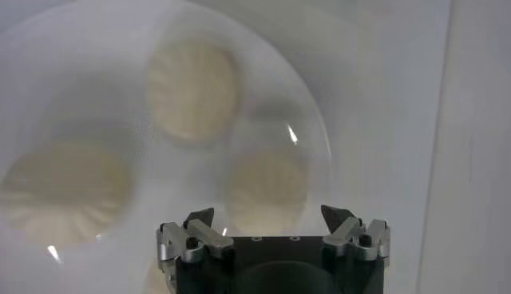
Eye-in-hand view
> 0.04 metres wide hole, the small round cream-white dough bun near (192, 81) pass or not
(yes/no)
no
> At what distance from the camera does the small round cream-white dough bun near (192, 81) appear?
The camera is separated from the small round cream-white dough bun near (192, 81) by 0.234 metres.
